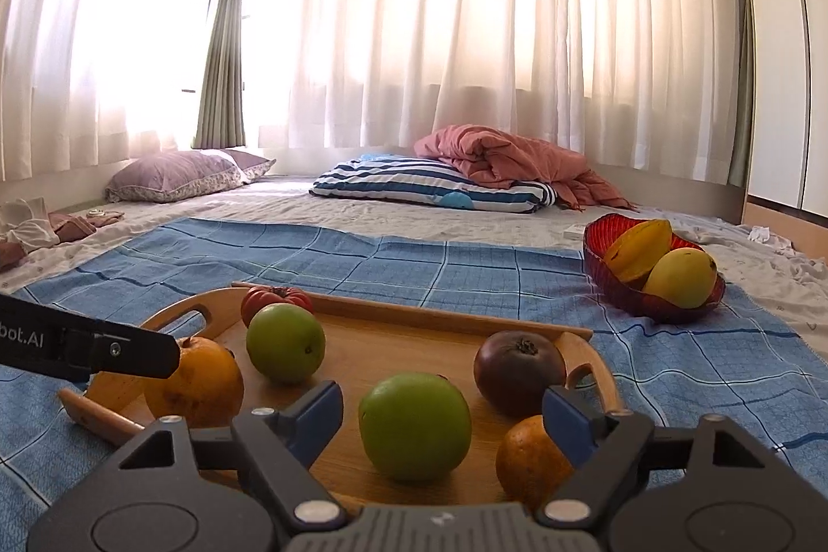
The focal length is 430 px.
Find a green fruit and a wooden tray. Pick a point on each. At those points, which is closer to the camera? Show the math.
Green fruit: at (415, 421), depth: about 20.1 cm
Wooden tray: at (374, 340), depth: about 37.4 cm
Comparison: 20.1 < 37.4
Answer: green fruit
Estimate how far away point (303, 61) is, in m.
1.575
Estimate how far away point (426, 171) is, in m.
1.215
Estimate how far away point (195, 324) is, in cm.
36.1
